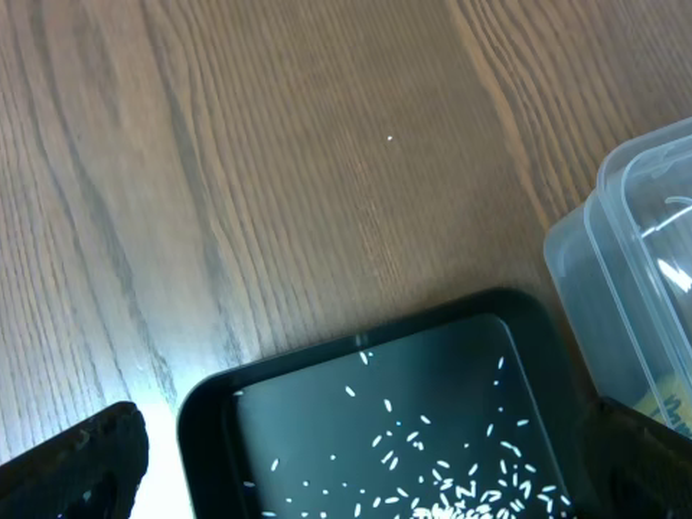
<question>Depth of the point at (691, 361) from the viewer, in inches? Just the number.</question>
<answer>6.5</answer>
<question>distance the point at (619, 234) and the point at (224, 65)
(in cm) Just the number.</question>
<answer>24.9</answer>
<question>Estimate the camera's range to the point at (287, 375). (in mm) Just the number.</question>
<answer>262</answer>
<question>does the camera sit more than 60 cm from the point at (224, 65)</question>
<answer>No</answer>
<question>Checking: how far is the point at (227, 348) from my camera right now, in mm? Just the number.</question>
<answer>267</answer>
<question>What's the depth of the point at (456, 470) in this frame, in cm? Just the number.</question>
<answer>25.0</answer>
